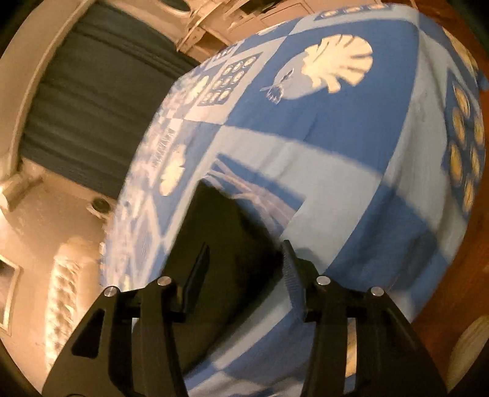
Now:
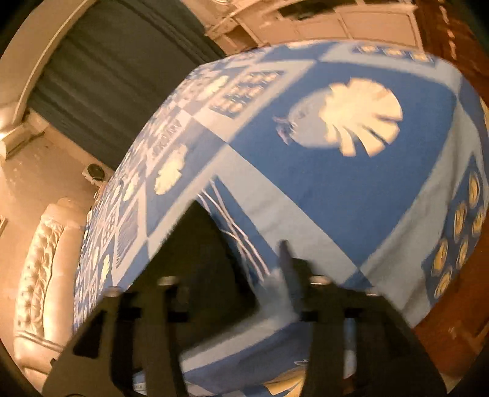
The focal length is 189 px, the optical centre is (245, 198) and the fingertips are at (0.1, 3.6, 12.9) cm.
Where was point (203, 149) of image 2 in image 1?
[200, 139]
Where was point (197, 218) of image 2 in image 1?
[206, 197]
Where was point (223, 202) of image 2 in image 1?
[231, 171]
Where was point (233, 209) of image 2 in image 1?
[243, 172]
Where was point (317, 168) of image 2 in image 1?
[311, 110]
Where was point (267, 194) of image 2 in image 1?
[273, 145]
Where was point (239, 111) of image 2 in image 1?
[227, 96]
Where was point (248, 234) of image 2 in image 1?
[263, 185]
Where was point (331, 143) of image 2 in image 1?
[317, 87]
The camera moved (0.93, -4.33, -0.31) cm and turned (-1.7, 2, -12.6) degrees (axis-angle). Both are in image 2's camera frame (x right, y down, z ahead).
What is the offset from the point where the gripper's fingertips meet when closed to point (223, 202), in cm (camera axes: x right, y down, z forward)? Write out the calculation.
Same point in image 1: (231, 171)
Lens distortion: small
Corrected for the turn = (231, 171) rotated by (1.7, -2, 12.6) degrees = (231, 162)
Shift in y = 162 − 202 = -40 px
Pixels from centre = 162 − 198 = -36 px
Depth = (focal length × move down − pixels from centre × move ahead) / shift = (189 × (-4.33) − (-36) × (-0.31)) / (-40) = (-818.37 − 11.16) / (-40) = -829.53 / (-40) = 20.7 cm
Right of the camera = (x − centre x) × depth / focal length = (223 − 245) × 20.7 / 189 = -2.4 cm
Down from the camera = (y − centre y) × depth / focal length = (202 − 198) × 20.7 / 189 = 0.4 cm
Offset = (right, down, depth) − fingertips = (-2.4, 0.4, 20.7) − (0.1, 3.6, 12.9) = (-2.5, -3.2, 7.8) cm
Between the fingers? no
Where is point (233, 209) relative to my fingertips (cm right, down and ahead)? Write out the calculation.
Same point in image 1: (243, 172)
Lens distortion: small
Corrected for the turn = (243, 172) rotated by (1.7, -2, 12.6) degrees = (243, 166)
Shift in y = 166 − 209 = -43 px
Pixels from centre = 166 − 198 = -32 px
Depth = (focal length × move down − pixels from centre × move ahead) / shift = (189 × (-4.33) − (-32) × (-0.31)) / (-43) = (-818.37 − 9.92) / (-43) = -828.29 / (-43) = 19.3 cm
Right of the camera = (x − centre x) × depth / focal length = (233 − 245) × 19.3 / 189 = -1.2 cm
Down from the camera = (y − centre y) × depth / focal length = (209 − 198) × 19.3 / 189 = 1.1 cm
Offset = (right, down, depth) − fingertips = (-1.2, 1.1, 19.3) − (0.1, 3.6, 12.9) = (-1.3, -2.5, 6.4) cm
Between the fingers? no
